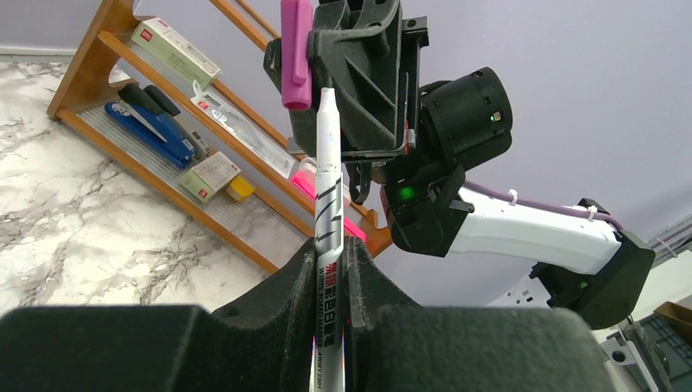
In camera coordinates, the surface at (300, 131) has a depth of 18.2 centimeters.
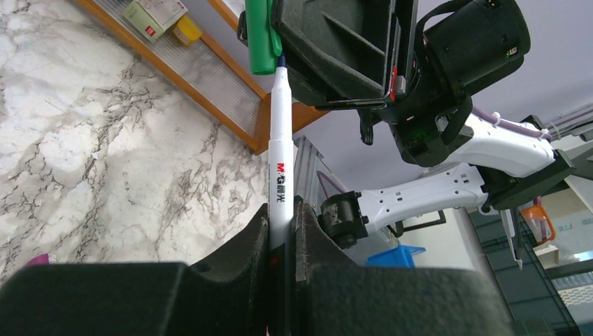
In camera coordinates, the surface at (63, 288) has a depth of 3.2 centimeters.
